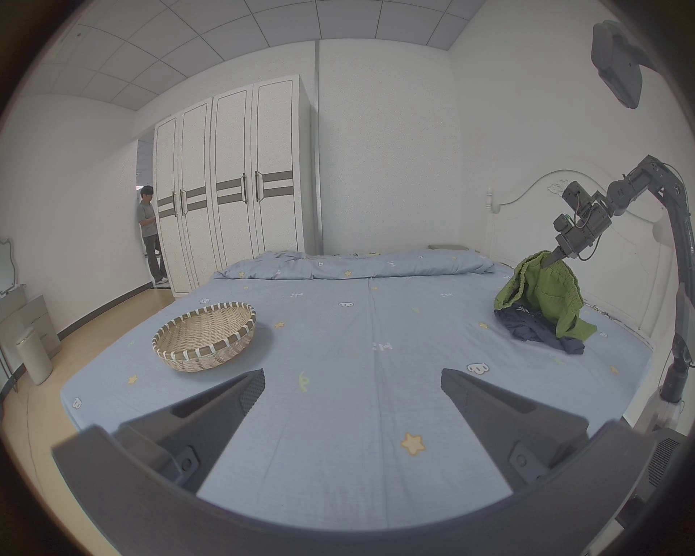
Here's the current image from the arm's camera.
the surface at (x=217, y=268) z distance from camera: 1490 mm.
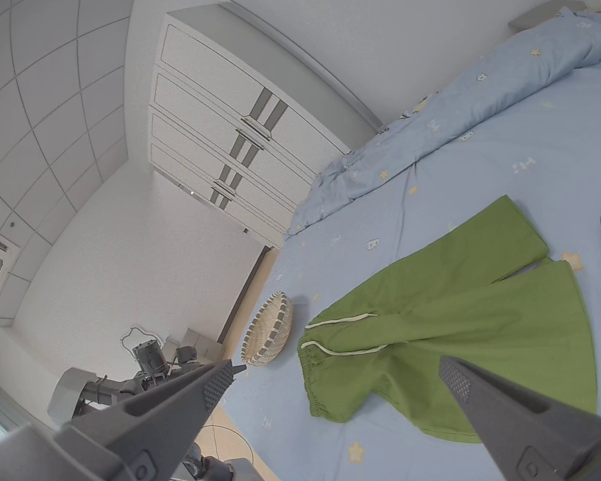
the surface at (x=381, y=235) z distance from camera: 580 mm.
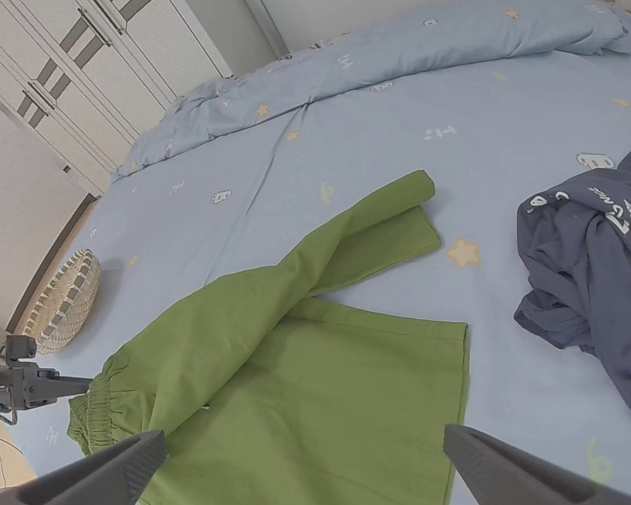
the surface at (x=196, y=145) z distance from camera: 844 mm.
